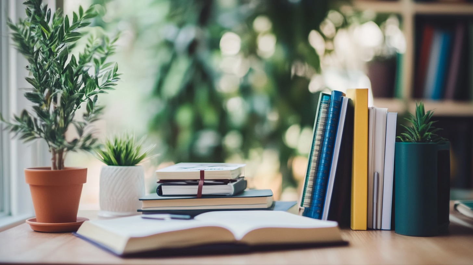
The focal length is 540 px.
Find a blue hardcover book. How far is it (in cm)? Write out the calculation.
Location: (325, 157)
Edges: (313, 217), (338, 91)
Apparent span = sqrt((338 - 313)**2 + (217 - 91)**2) = 128 px
Physical span ~ 21.5 cm
Distance = focal length * physical span / apparent span = 540 * 21.5 / 128 = 90.7 cm
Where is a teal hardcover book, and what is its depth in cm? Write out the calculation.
Location: (209, 201)
Edges: (141, 203), (272, 198)
Apparent span = sqrt((272 - 141)**2 + (203 - 198)**2) = 131 px
Physical span ~ 22.0 cm
Distance = focal length * physical span / apparent span = 540 * 22.0 / 131 = 90.7 cm
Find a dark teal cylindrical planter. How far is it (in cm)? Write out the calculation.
Location: (421, 189)
Edges: (420, 236), (422, 143)
Apparent span = sqrt((422 - 420)**2 + (236 - 143)**2) = 93 px
Physical span ~ 14.5 cm
Distance = focal length * physical span / apparent span = 540 * 14.5 / 93 = 84.2 cm
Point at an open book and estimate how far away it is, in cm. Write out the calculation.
Location: (207, 231)
Edges: (74, 233), (338, 227)
Apparent span = sqrt((338 - 74)**2 + (233 - 227)**2) = 264 px
Physical span ~ 37.3 cm
Distance = focal length * physical span / apparent span = 540 * 37.3 / 264 = 76.3 cm
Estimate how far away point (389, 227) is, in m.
0.89
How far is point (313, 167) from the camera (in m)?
0.91
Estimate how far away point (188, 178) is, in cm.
91.3
